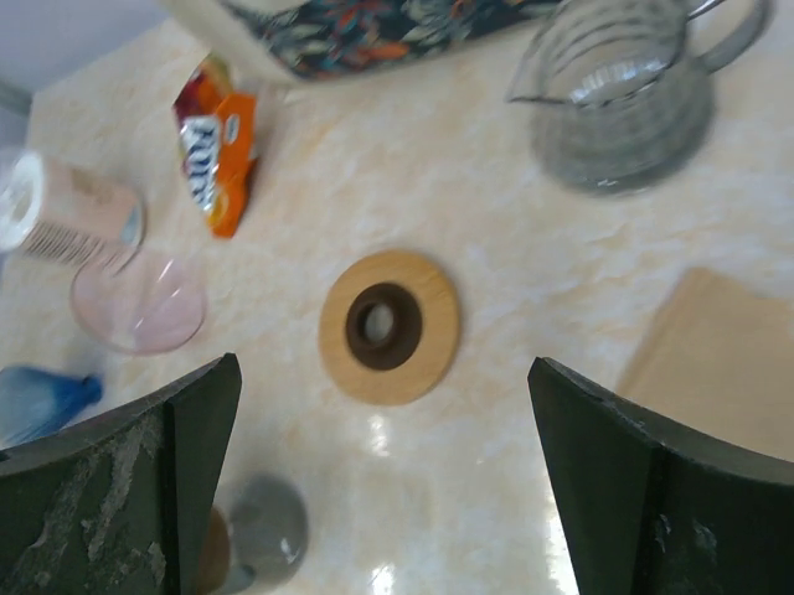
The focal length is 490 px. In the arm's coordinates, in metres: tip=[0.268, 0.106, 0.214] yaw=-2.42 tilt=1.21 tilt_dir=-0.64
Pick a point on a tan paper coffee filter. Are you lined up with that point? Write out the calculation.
Tan paper coffee filter: at (713, 360)
Going straight down, the gripper lands at: (533, 408)
Error right in the image ≈ 0.106 m
Error up in the image ≈ 0.024 m
Image right, in the arm's axes = (cos(yaw), sin(yaw)) = (cos(-2.42), sin(-2.42)) = (-0.751, -0.661)
Image up, in the arm's axes = (-sin(yaw), cos(yaw)) = (0.661, -0.751)
Move = error right · image right + error up · image up = 0.106 · (-0.751, -0.661) + 0.024 · (0.661, -0.751) = (-0.064, -0.088) m
Goal = tip + move = (0.268, 0.106) + (-0.064, -0.088) = (0.204, 0.018) m
Length of the move = √((-0.064)² + (-0.088)²) = 0.109 m
Lined up (within 0.02 m)? 0.109 ≥ 0.02, so no
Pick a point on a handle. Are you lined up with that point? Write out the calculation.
Handle: at (741, 42)
Going straight down, the gripper lands at: (533, 408)
Error right in the image ≈ 0.142 m
Error up in the image ≈ 0.198 m
Image right, in the arm's axes = (cos(yaw), sin(yaw)) = (cos(-2.42), sin(-2.42)) = (-0.751, -0.661)
Image up, in the arm's axes = (-sin(yaw), cos(yaw)) = (0.661, -0.751)
Move = error right · image right + error up · image up = 0.142 · (-0.751, -0.661) + 0.198 · (0.661, -0.751) = (0.024, -0.243) m
Goal = tip + move = (0.268, 0.106) + (0.024, -0.243) = (0.292, -0.137) m
Length of the move = √(0.024² + (-0.243)²) = 0.244 m
Lined up (within 0.02 m)? 0.244 ≥ 0.02, so no
